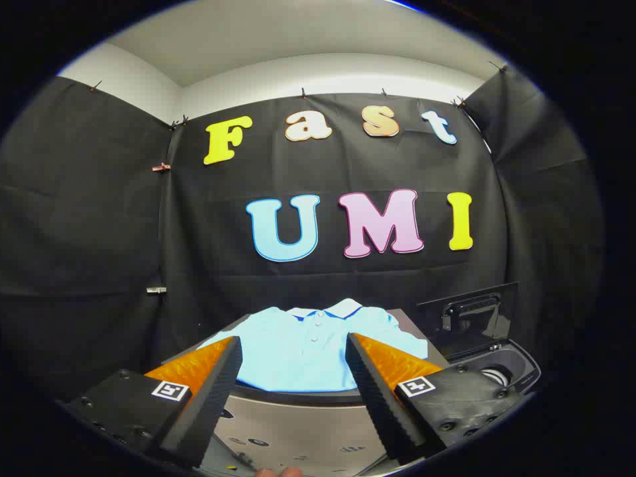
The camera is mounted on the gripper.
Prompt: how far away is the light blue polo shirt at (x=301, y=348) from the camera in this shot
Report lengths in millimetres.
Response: 276 millimetres

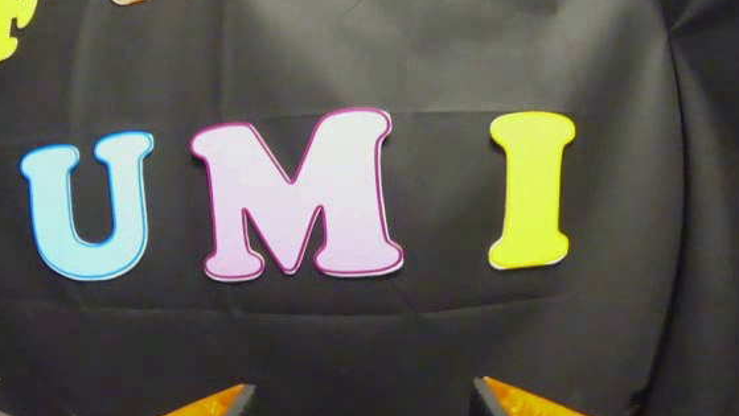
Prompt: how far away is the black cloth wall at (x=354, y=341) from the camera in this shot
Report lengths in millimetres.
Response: 510 millimetres

